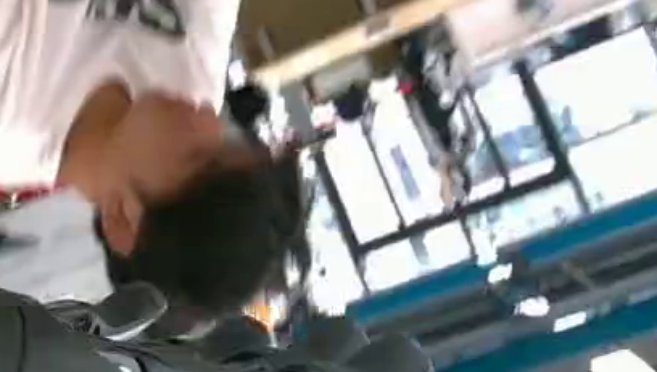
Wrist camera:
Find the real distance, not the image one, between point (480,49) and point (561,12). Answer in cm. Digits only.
33.4
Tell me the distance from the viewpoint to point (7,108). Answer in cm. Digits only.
65.5
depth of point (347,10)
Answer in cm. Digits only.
290.7
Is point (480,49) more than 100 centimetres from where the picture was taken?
yes
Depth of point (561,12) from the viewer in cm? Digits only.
286.7
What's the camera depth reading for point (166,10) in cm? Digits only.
85.3
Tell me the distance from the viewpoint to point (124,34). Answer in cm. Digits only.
78.7
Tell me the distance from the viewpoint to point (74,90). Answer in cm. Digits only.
72.6
